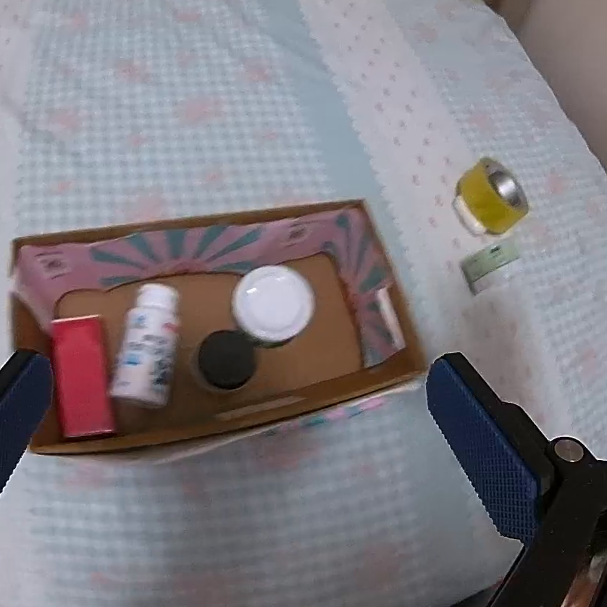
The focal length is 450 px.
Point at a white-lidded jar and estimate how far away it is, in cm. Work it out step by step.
Location: (272, 300)
Opposite edges: (242, 277), (303, 329)
Size in the image = sqrt((303 - 242)**2 + (329 - 277)**2) = 80 px
Actual size ~ 7.5 cm
Distance = focal length * actual size / size in the image = 450 * 7.5 / 80 = 42.2 cm
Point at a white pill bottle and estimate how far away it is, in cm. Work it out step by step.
Location: (145, 346)
Opposite edges: (121, 339), (176, 350)
Size in the image = sqrt((176 - 121)**2 + (350 - 339)**2) = 56 px
Actual size ~ 5.0 cm
Distance = focal length * actual size / size in the image = 450 * 5.0 / 56 = 40.2 cm
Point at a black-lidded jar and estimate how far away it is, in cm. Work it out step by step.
Location: (225, 358)
Opposite edges: (227, 329), (227, 391)
Size in the image = 391 - 329 = 62 px
Actual size ~ 5.6 cm
Distance = focal length * actual size / size in the image = 450 * 5.6 / 62 = 40.6 cm
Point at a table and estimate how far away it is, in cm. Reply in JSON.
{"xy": [169, 89], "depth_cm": 58.7}
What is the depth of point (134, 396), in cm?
36.2
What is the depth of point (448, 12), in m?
0.800
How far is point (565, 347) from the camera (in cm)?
48.7
